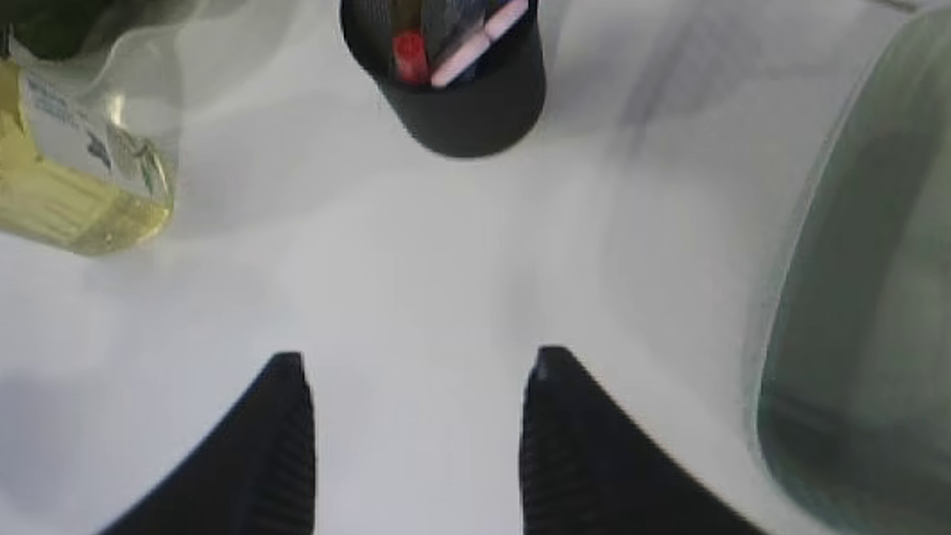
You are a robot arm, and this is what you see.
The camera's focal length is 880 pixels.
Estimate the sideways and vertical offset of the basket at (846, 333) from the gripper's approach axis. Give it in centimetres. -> Go 19.2 centimetres to the right and 14.3 centimetres down.
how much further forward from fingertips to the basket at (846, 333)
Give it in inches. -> I'd say 8.7 inches.
